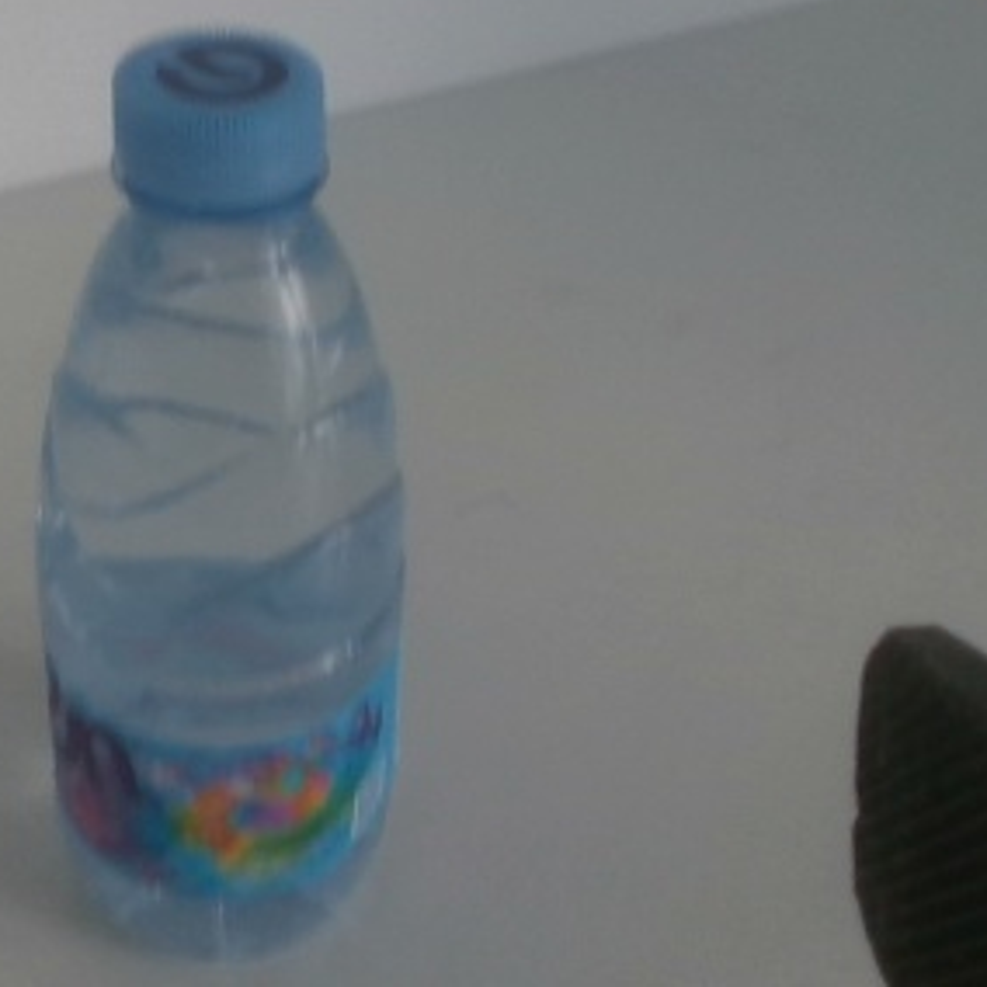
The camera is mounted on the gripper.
To centre the blue cap at (217, 88) in view, should the wrist camera pan right or left?
A: right
B: left
B

Would the bottle at (248, 794) sit on the right once the photo is rotated through 180 degrees?
A: no
B: yes
B

Does a rightward nudge carry the bottle at (248, 794) toward the centre or away from the centre of the image?
A: toward the centre
B: away from the centre
A

